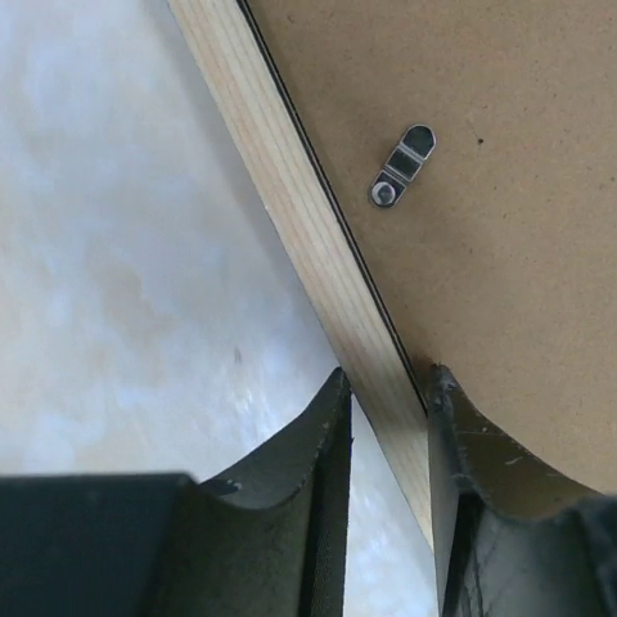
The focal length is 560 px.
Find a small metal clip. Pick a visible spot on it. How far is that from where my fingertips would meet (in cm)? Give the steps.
Where the fingertips would meet: pixel (392, 380), depth ~ 14.9 cm
Small metal clip: pixel (411, 153), depth ~ 14.2 cm
Forward = object depth - fingertip depth = 14.2 - 14.9 = -0.7 cm
Right of the fingertips ~ 0.5 cm
Down from the fingertips ~ -5.9 cm
Straight-line distance = sqrt(forward**2 + right**2 + down**2) = sqrt((-0.7)**2 + 0.5**2 + (-5.9)**2) = 6.0 cm
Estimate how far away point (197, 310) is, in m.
0.157
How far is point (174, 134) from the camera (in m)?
0.145
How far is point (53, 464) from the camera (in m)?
0.167
